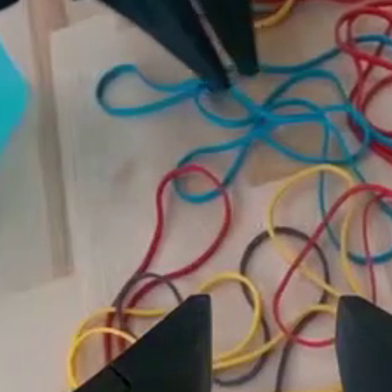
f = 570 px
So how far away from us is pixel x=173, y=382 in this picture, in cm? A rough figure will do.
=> 7 centimetres.
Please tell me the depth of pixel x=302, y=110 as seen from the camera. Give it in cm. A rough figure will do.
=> 26 centimetres.
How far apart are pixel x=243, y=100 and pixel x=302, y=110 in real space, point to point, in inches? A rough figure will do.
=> 1 inch.
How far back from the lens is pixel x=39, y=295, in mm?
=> 260 millimetres.
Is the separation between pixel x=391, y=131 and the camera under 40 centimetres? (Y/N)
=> Y.
